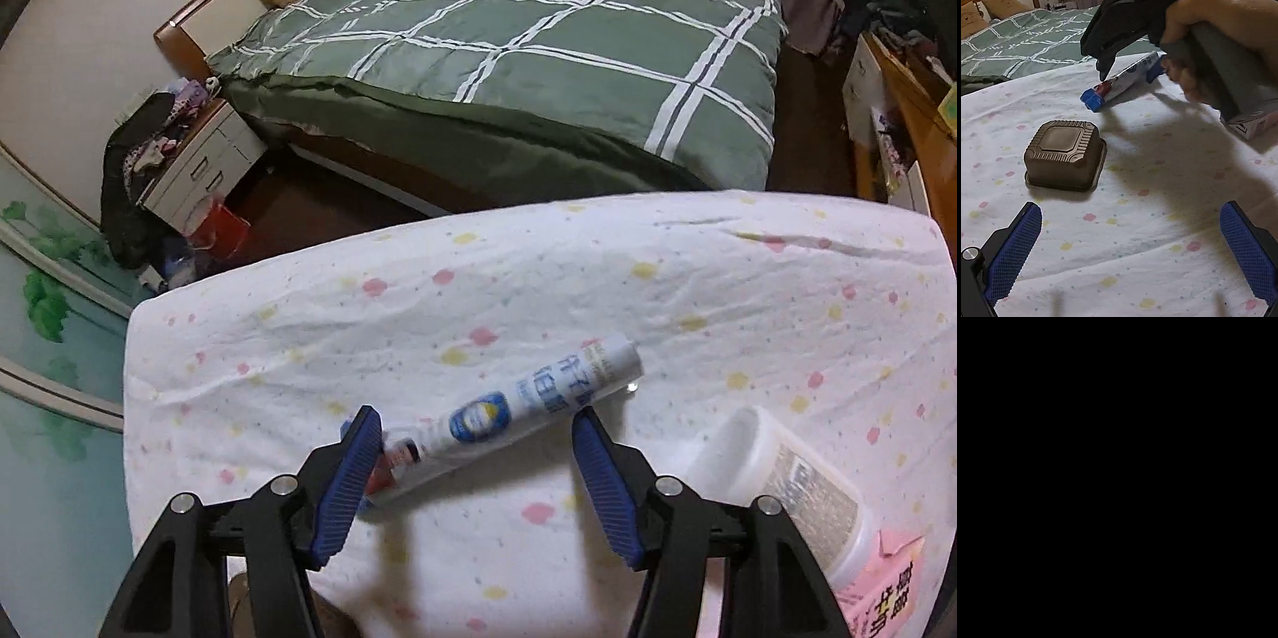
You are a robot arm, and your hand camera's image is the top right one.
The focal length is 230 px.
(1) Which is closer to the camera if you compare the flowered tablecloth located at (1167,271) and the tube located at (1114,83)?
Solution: the flowered tablecloth
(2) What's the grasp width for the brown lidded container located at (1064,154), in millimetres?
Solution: approximately 74 millimetres
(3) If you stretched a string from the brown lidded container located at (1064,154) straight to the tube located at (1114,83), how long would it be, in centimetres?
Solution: approximately 13.6 centimetres
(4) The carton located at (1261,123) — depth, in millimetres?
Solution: approximately 223 millimetres
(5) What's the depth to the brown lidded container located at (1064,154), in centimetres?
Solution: approximately 18.0 centimetres
